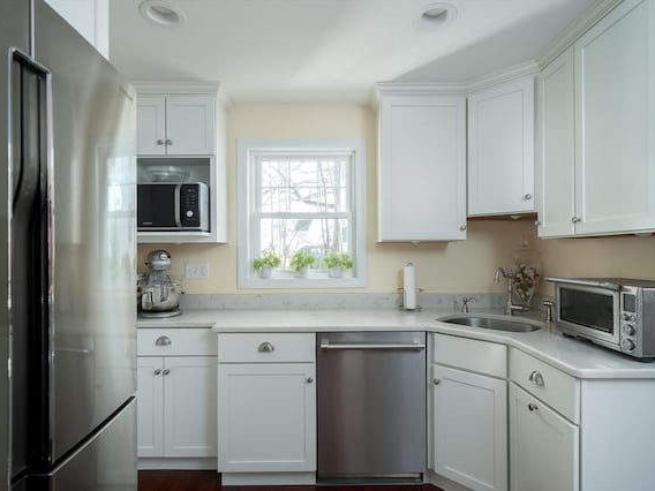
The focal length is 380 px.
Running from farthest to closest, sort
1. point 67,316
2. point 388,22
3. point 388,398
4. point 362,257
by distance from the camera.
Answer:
1. point 362,257
2. point 388,398
3. point 388,22
4. point 67,316

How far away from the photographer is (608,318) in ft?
4.64

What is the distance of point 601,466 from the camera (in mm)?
1270

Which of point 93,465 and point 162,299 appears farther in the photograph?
point 162,299

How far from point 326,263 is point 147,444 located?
1.53 meters

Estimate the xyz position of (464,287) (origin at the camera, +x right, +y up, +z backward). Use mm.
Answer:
(962, -296, -2641)

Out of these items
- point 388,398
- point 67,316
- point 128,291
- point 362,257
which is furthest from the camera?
point 362,257

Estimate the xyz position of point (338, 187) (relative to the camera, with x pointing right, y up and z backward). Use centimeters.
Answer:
(8, 43, -277)

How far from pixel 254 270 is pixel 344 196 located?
841 mm

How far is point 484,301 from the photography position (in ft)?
8.56

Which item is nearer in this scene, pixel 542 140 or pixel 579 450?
pixel 579 450

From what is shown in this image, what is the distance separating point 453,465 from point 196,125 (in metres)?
2.43

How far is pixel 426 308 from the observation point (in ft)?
8.62

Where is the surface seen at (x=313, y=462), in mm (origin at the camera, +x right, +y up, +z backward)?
(-76, -1172, -2046)

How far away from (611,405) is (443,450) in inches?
38.4

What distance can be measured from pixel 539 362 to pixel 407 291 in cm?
106

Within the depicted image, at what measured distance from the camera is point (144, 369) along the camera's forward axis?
2.18 metres

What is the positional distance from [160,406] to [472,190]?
87.3 inches

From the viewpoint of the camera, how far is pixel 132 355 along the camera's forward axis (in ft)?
3.79

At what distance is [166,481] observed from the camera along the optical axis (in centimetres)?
217

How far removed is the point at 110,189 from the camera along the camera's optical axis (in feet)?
3.34

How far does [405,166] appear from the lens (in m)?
2.34

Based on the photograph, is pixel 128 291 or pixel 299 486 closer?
pixel 128 291
